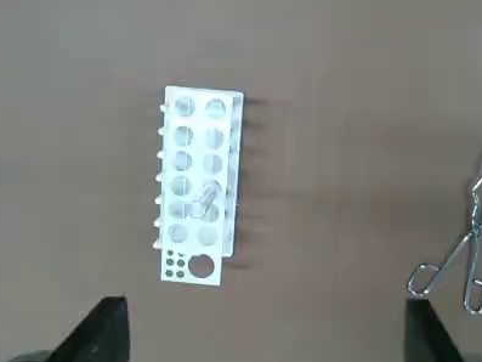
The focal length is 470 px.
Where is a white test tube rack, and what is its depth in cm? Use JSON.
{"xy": [198, 186], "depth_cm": 52.8}
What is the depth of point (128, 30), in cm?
59.7
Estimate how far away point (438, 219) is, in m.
0.62
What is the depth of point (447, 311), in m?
0.65
